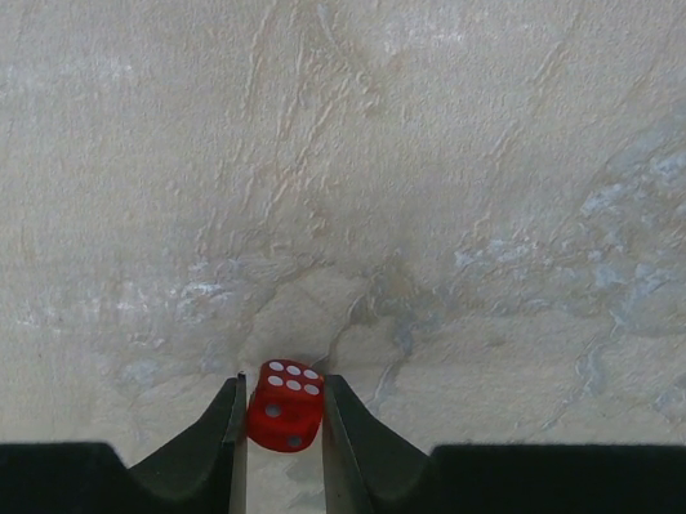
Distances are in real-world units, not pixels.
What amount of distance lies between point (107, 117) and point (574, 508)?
0.452 feet

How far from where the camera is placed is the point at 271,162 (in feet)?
0.472

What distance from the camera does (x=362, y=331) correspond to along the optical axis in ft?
0.528

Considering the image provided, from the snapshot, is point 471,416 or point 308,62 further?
point 471,416

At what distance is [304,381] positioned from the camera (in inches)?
5.62

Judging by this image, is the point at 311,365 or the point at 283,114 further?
the point at 311,365

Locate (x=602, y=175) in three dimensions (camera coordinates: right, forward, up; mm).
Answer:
(66, 148, 21)

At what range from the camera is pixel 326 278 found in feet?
0.509

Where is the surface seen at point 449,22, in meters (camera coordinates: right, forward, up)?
(0.025, 0.134, 0.056)

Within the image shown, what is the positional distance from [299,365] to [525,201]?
2.90 inches

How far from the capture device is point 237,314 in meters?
0.158

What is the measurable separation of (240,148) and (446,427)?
0.102 meters

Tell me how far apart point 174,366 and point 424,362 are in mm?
73

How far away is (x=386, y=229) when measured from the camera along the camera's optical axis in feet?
0.495

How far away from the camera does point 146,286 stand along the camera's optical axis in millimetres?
154

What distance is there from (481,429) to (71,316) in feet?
0.414

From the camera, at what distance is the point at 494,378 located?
0.167m

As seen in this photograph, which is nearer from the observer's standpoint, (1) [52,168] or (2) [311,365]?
(1) [52,168]

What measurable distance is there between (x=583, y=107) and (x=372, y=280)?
0.069 metres

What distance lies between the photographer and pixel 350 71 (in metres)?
0.137

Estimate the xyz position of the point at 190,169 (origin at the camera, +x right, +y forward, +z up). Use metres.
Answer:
(-0.040, 0.143, 0.023)
